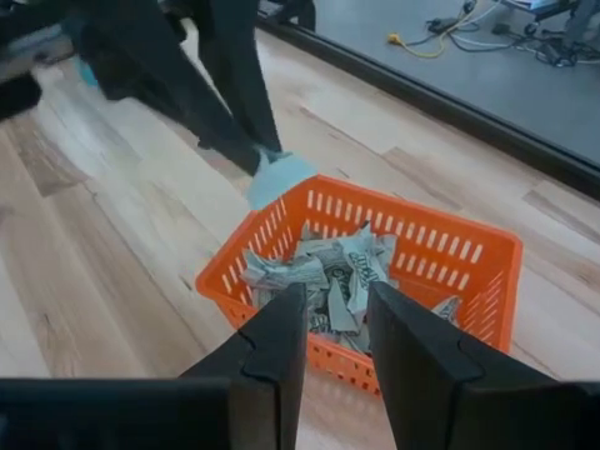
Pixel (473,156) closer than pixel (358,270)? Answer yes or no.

No

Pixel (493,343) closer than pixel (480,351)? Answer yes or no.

No

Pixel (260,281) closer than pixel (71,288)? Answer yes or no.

Yes

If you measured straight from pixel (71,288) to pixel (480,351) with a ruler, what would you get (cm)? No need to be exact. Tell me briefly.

The actual distance between pixel (71,288) and pixel (480,351) is close to 28 centimeters.

